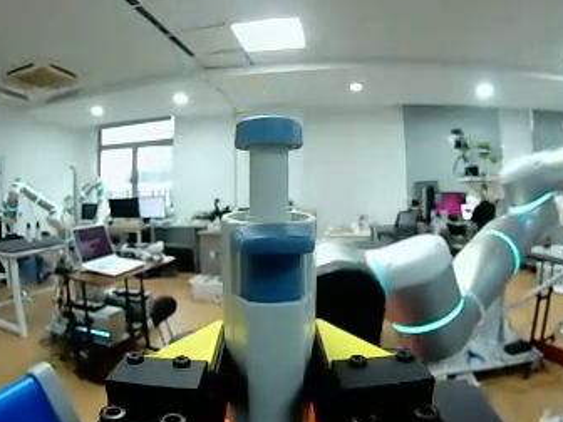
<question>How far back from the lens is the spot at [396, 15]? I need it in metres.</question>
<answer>2.59</answer>
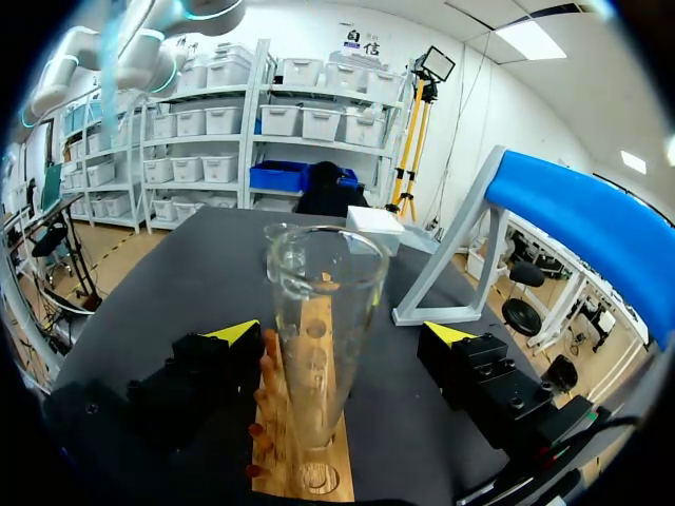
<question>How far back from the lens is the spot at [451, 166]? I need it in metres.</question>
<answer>2.22</answer>
